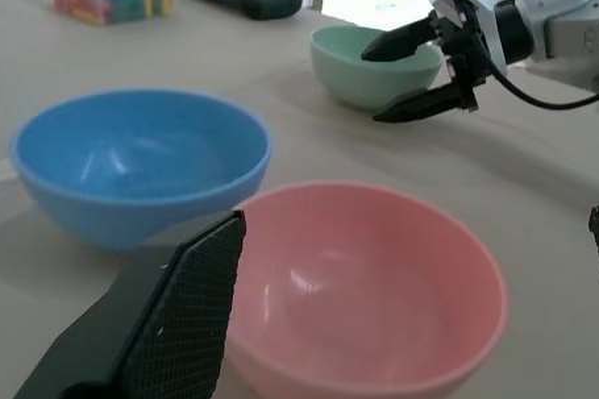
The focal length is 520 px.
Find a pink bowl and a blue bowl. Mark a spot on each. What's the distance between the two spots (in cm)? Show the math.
Pink bowl: at (370, 304), depth ~ 27.6 cm
Blue bowl: at (121, 165), depth ~ 33.3 cm
Difference across the image ~ 17.8 cm
Depth difference = 33.3 - 27.6 = 5.7 cm
Straight-line distance = sqrt(difference across the image**2 + depth difference**2) = sqrt(17.8**2 + 5.7**2) = 18.7 cm
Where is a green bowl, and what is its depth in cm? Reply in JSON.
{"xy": [362, 83], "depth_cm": 47.5}
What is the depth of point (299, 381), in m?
0.17
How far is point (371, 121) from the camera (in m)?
0.48
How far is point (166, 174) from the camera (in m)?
0.34
